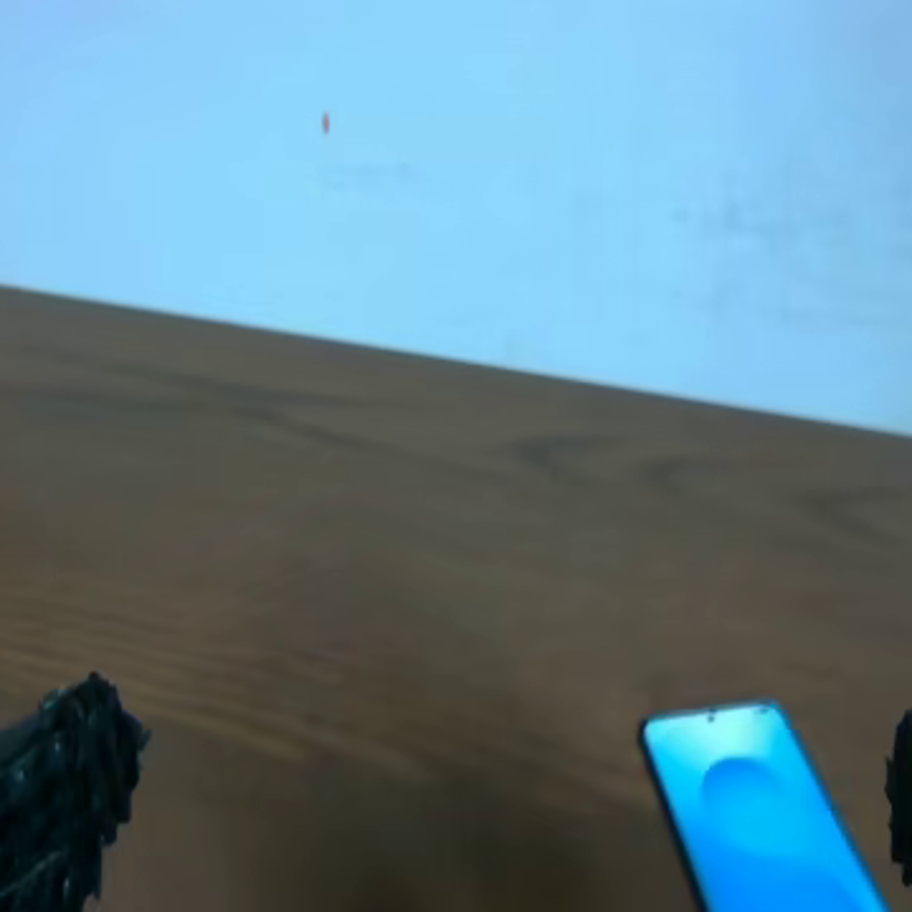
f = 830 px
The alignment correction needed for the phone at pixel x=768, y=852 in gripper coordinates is 10.9 centimetres to the right and 23.1 centimetres down.
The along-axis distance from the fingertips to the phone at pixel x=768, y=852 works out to 16.7 centimetres.
